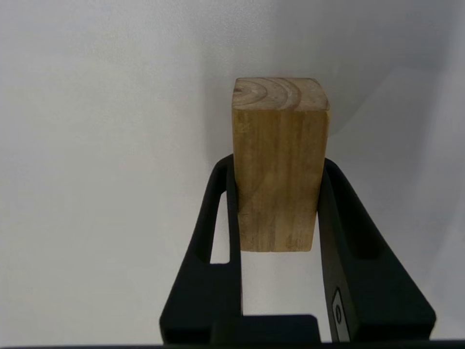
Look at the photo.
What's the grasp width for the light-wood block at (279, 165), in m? 0.029 meters.
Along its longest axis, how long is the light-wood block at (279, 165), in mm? 67 millimeters.
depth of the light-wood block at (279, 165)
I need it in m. 0.103 meters.
